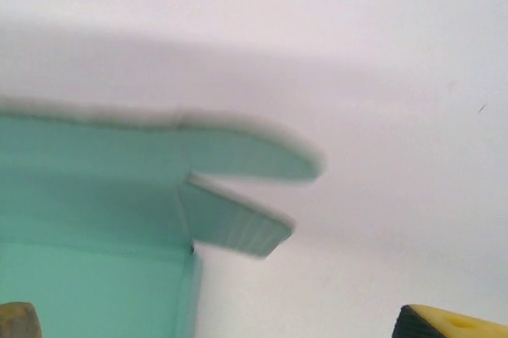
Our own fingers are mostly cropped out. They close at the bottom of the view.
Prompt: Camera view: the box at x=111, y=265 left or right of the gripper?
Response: Pretty sure it's left.

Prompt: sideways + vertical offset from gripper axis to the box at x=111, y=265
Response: Go 67 millimetres to the left and 71 millimetres down.

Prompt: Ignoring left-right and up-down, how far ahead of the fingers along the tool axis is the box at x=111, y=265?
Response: The box at x=111, y=265: 115 millimetres.

